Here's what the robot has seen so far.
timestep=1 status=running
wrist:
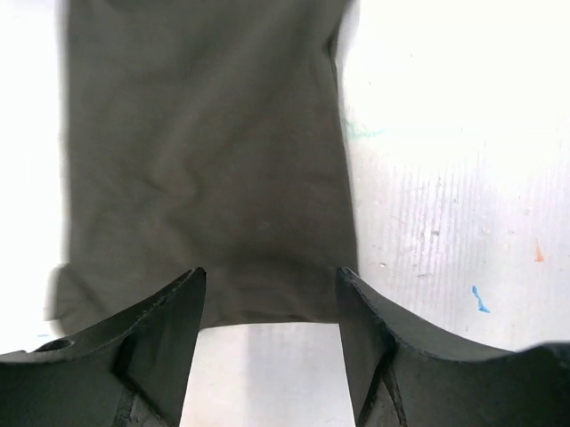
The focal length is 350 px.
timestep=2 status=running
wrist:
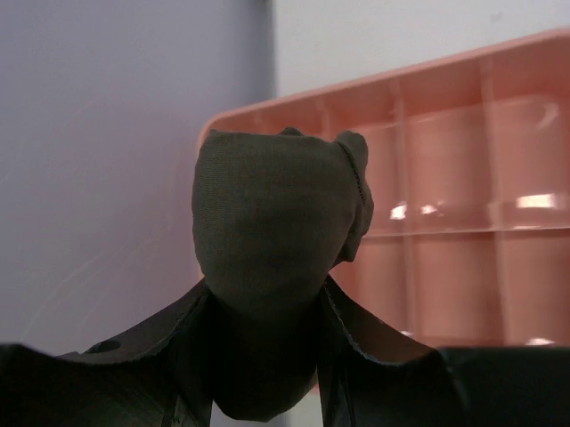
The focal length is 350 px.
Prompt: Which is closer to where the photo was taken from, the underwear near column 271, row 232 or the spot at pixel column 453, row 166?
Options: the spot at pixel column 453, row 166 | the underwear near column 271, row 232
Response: the underwear near column 271, row 232

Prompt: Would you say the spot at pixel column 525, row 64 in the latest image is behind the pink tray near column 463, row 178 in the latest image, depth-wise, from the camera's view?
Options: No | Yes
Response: No

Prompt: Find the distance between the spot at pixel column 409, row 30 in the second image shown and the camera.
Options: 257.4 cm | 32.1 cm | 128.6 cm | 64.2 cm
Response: 32.1 cm

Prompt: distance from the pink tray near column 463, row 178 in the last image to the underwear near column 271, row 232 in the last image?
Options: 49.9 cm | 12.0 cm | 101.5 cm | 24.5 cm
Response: 24.5 cm

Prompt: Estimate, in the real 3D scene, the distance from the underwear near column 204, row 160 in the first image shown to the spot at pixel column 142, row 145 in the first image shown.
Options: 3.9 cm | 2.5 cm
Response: 3.9 cm

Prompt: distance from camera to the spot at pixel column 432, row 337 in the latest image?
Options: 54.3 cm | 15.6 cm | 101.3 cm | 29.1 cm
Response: 29.1 cm

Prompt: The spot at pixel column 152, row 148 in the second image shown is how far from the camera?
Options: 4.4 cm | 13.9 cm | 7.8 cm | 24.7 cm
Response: 24.7 cm

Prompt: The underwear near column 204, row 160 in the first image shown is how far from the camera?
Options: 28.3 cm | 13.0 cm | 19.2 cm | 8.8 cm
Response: 19.2 cm

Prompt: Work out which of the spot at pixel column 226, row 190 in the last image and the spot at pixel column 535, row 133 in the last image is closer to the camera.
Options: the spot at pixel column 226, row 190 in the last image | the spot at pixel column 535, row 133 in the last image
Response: the spot at pixel column 226, row 190 in the last image

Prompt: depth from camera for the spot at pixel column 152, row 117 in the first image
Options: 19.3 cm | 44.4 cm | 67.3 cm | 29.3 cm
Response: 19.3 cm

